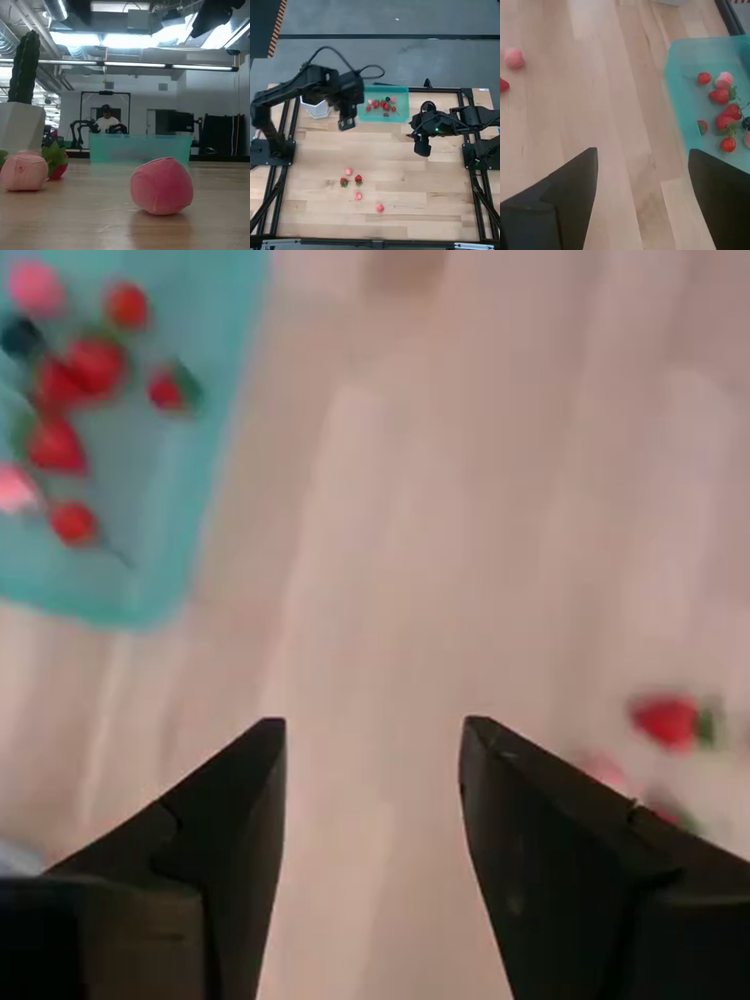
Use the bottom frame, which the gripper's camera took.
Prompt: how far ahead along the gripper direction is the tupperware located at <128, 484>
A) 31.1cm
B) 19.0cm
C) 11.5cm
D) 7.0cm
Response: A

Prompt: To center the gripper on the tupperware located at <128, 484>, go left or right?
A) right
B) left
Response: B

